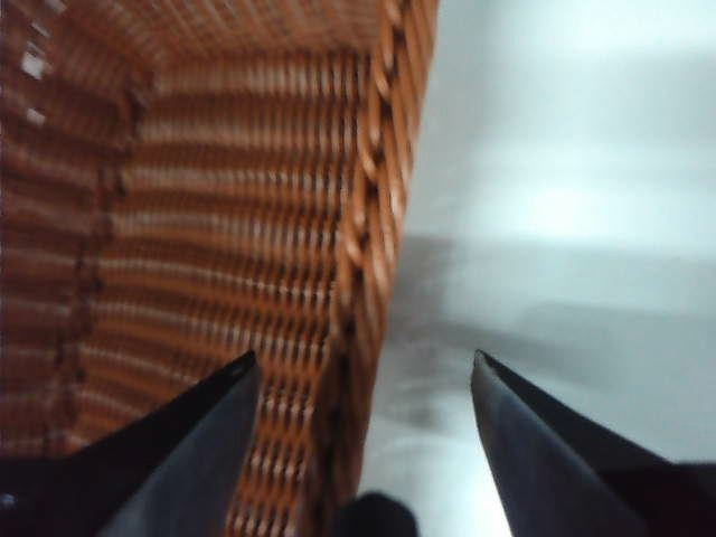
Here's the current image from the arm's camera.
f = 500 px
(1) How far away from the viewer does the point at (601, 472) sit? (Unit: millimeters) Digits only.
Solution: 77
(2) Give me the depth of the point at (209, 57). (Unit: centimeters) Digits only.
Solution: 22.3
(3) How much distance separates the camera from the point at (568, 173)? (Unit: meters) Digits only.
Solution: 0.169
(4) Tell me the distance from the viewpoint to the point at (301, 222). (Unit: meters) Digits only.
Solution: 0.198
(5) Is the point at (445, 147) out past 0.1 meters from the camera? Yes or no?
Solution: yes
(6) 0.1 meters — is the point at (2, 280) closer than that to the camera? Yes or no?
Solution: no
